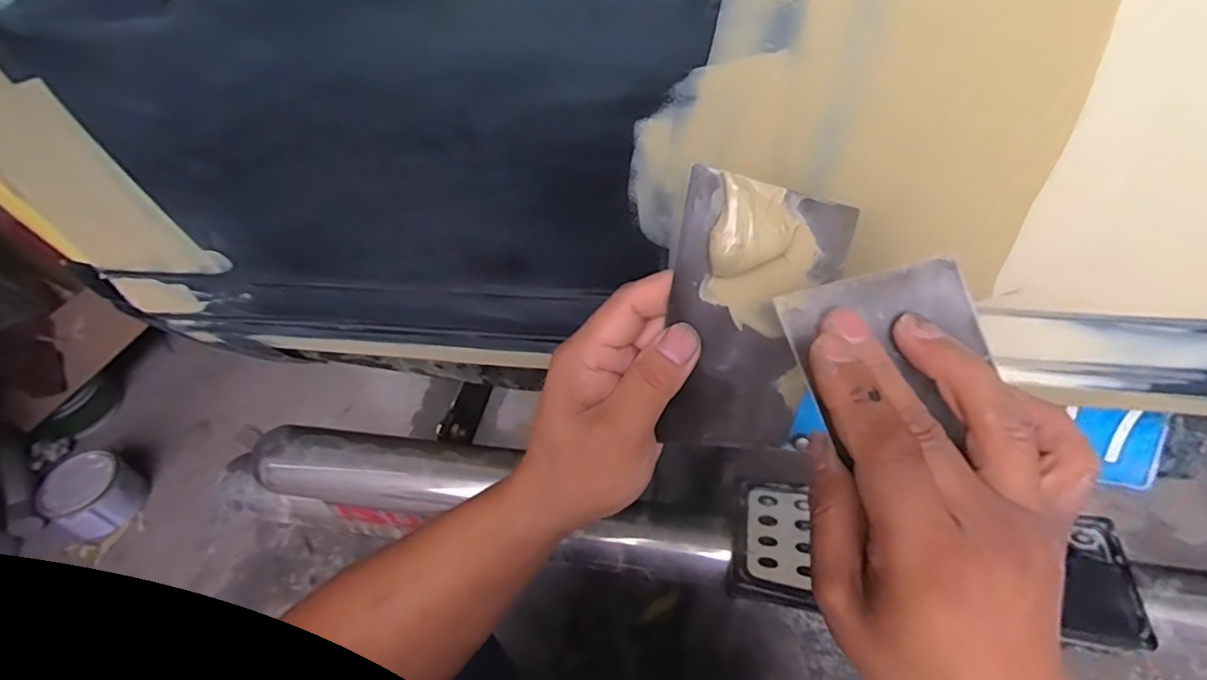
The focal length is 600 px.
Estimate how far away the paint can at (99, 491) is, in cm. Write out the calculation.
Endpoints: (53, 468), (124, 525)
Actual size ≈ 16.0 cm
Apparent size = √((124 - 53)² + (525 - 468)²) = 91 px
Depth = focal length × actual size / apparent size = 600 × 16.0 / 91 = 105.5 cm
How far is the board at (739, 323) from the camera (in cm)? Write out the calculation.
Endpoints: (774, 185), (703, 445)
Actual size ≈ 11.9 cm
Apparent size = √((774 - 703)² + (445 - 185)²) = 270 px
Depth = focal length × actual size / apparent size = 600 × 11.9 / 270 = 26.4 cm
